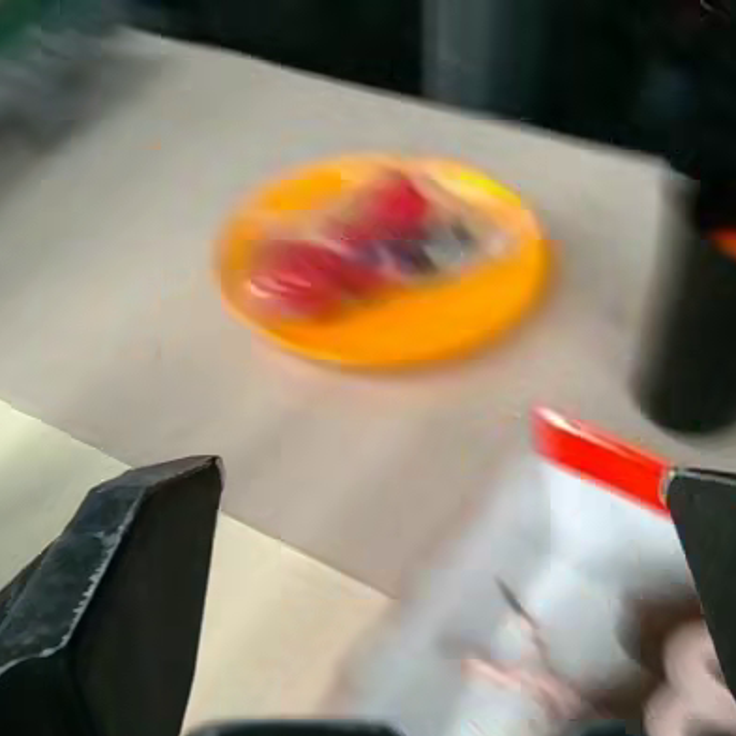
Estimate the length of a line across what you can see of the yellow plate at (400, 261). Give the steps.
Actual span ≈ 19.2 cm
Opposite edges: (218, 261), (547, 261)
Span in pixels = 547 - 218 = 329 px
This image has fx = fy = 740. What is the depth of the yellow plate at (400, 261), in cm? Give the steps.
Depth = focal length × actual span / span in pixels = 740 × 19.2 / 329 = 43.2 cm
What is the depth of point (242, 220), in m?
0.46
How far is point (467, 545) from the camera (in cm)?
30.7
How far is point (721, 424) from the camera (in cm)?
34.1
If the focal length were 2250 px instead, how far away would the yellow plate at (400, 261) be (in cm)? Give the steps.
Depth = focal length × actual span / span in pixels = 2250 × 19.2 / 329 = 131.3 cm
